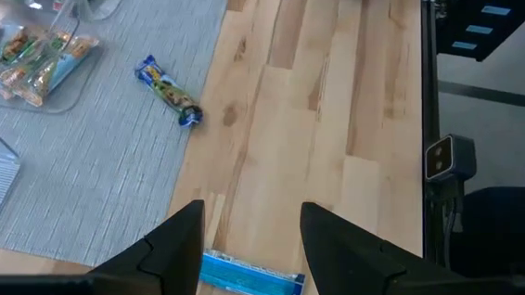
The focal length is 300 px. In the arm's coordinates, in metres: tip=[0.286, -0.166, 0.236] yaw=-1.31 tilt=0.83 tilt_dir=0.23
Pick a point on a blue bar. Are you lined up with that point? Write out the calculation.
Blue bar: at (251, 277)
Where the gripper would land, going straight down: (233, 285)
Offset right in the picture ≈ 0.019 m
Offset up in the picture ≈ 0.007 m
Picture right, in the arm's axes = (cos(yaw), sin(yaw)) = (cos(-1.31), sin(-1.31)) = (0.258, -0.966)
Picture up, in the arm's axes = (-sin(yaw), cos(yaw)) = (0.966, 0.258)
Move = offset right * picture right + offset up * picture up = 0.019 * (0.258, -0.966) + 0.007 * (0.966, 0.258) = (0.012, -0.017) m
New position = tip + move = (0.286, -0.166) + (0.012, -0.017) = (0.298, -0.183) m
Length of the move = sqrt(0.012^2 + (-0.017)^2) = 0.021 m
Lined up (within 0.02 m)? 0.021 >= 0.02, so no
